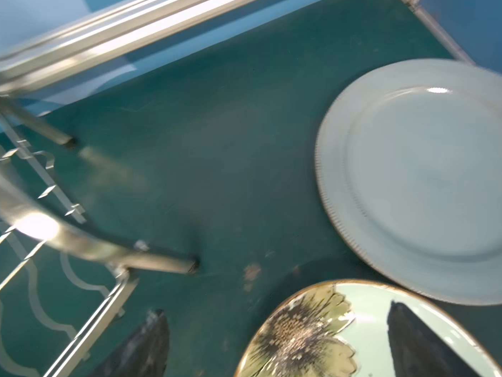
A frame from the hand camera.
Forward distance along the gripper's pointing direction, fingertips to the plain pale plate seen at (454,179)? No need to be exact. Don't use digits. fourteen centimetres
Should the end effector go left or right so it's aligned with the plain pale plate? right
